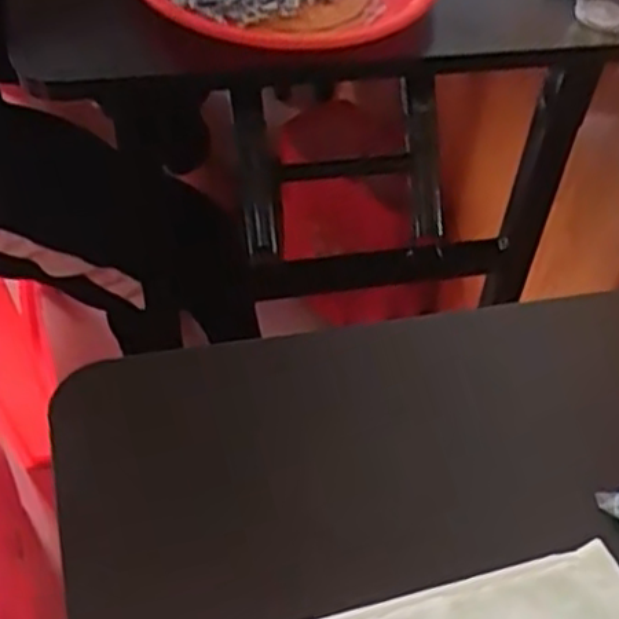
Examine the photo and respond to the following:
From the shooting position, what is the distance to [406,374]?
0.473 meters

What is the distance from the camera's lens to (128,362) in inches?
17.65

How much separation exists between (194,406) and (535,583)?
200mm

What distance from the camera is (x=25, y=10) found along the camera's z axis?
73.5 cm

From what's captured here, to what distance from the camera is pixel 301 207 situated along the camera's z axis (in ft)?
4.428

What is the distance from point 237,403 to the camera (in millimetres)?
465

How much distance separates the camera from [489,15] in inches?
29.28

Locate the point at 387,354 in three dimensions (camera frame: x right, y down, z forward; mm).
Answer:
(42, 25, 463)

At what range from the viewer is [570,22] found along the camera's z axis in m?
0.729

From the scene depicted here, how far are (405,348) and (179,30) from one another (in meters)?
0.323

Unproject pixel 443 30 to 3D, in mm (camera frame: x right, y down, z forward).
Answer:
(102, -204, 688)

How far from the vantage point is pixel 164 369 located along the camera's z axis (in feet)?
1.480

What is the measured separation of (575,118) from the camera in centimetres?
75.5

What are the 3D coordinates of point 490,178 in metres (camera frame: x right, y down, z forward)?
(0.270, -0.187, 1.316)
